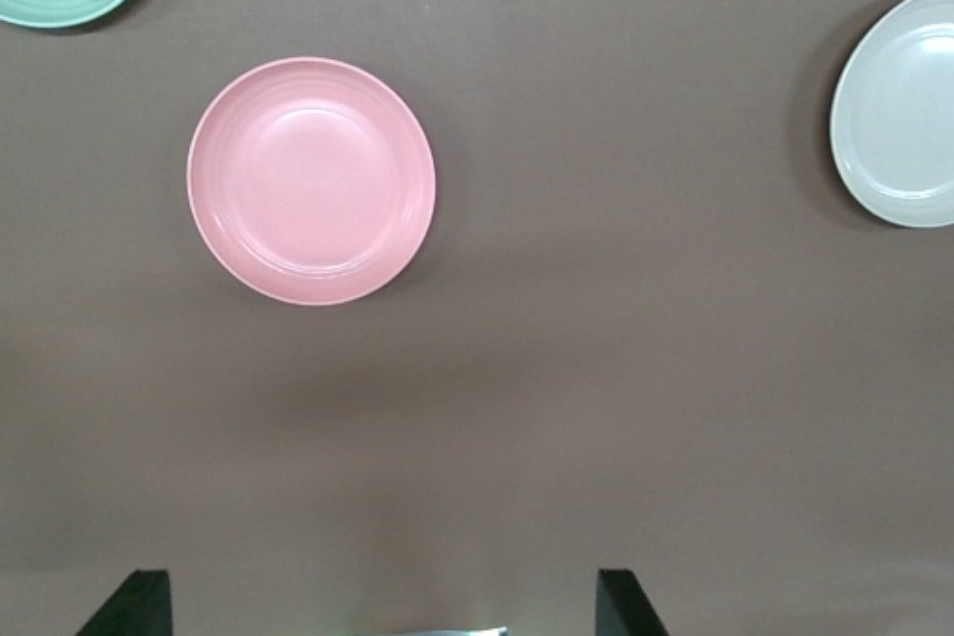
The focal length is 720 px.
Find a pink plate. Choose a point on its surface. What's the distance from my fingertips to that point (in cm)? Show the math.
Where the fingertips would meet: at (386, 585), depth ≈ 16.4 cm
Pink plate: at (311, 166), depth ≈ 59.7 cm
Forward = object depth − fingertip depth = 59.7 − 16.4 = 43.3 cm
Right of the fingertips ≈ -8.9 cm
Down from the fingertips ≈ -18.4 cm
Distance = √(forward² + right² + down²) = √(43.3² + (-8.9)² + (-18.4)²) = 47.9 cm
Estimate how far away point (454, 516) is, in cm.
70.0
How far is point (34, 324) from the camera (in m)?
0.625
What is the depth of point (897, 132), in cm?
60.4
